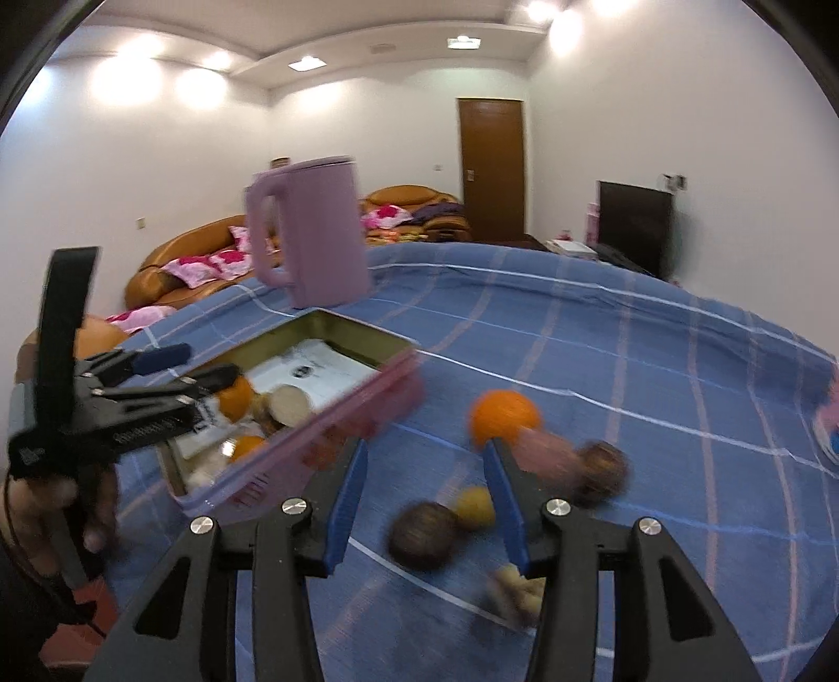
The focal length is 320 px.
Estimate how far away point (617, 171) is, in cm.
160.8
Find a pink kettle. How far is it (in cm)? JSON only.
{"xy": [319, 221], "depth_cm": 39.2}
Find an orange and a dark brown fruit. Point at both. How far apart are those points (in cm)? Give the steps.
Orange: pixel (499, 413), depth ~ 19.3 cm
Dark brown fruit: pixel (423, 533), depth ~ 13.8 cm
Gap in the image plane ~ 6.8 cm
Depth gap = 19.3 - 13.8 = 5.5 cm
Distance = sqrt(gap in the image plane**2 + depth gap**2) = sqrt(6.8**2 + 5.5**2) = 8.7 cm
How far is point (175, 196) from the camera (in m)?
2.06
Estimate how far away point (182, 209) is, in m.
2.20
